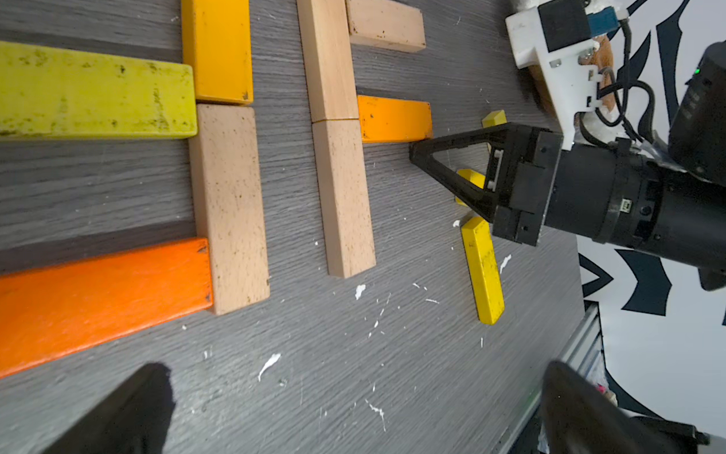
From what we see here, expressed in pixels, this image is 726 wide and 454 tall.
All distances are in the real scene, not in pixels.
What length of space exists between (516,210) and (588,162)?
51mm

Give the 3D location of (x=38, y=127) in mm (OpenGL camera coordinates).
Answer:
(-111, 32, -122)

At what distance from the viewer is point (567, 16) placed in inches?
9.05

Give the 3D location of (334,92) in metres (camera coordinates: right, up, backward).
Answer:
(-0.018, 0.078, -0.226)

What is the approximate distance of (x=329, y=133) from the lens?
225mm

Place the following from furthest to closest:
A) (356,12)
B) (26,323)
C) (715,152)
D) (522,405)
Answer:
1. (522,405)
2. (356,12)
3. (715,152)
4. (26,323)

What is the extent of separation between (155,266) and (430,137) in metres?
0.228

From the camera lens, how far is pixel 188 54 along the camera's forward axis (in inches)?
6.43

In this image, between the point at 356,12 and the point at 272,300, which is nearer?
the point at 272,300

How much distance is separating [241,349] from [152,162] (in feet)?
0.319

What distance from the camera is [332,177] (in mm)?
227

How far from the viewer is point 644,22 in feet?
1.947

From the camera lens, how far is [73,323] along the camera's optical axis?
13.5 cm

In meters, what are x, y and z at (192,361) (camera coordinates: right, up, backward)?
(-0.079, -0.056, -0.183)

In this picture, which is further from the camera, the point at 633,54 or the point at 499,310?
the point at 633,54

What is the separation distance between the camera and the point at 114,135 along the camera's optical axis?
0.461 ft

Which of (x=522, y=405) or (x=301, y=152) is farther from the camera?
(x=522, y=405)

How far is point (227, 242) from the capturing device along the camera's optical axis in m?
0.176

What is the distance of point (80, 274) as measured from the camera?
0.443 ft

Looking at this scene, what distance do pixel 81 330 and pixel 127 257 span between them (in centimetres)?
2.6

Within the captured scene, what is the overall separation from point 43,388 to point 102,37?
127 millimetres

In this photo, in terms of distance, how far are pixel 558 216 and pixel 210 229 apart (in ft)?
0.690

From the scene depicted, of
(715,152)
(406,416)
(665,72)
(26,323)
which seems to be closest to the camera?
(26,323)
